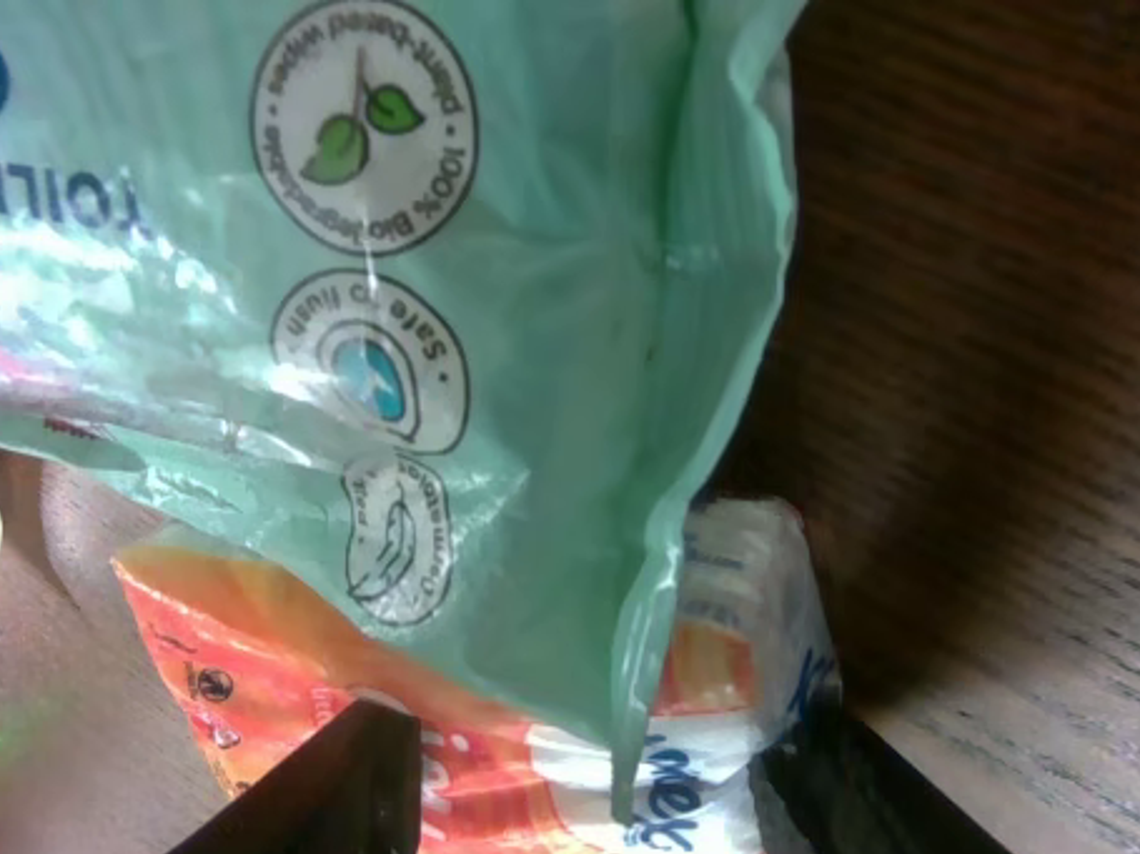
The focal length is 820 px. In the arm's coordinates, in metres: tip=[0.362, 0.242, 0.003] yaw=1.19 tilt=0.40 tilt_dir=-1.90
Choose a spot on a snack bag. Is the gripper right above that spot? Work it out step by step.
Snack bag: at (266, 662)
Spot straight below the gripper: (594, 746)
Offset right in the image ≈ -0.034 m
Offset up in the image ≈ 0.012 m
Image right, in the arm's axes = (cos(yaw), sin(yaw)) = (cos(1.19), sin(1.19)) = (0.372, 0.928)
Image up, in the arm's axes = (-sin(yaw), cos(yaw)) = (-0.928, 0.372)
Move = offset right × image right + offset up × image up = -0.034 × (0.372, 0.928) + 0.012 × (-0.928, 0.372) = (-0.024, -0.027) m
Goal = tip + move = (0.362, 0.242) + (-0.024, -0.027) = (0.338, 0.215) m
Distance to move = √((-0.024)² + (-0.027)²) = 0.036 m
Lined up (within 0.02 m)? 0.036 ≥ 0.02, so no
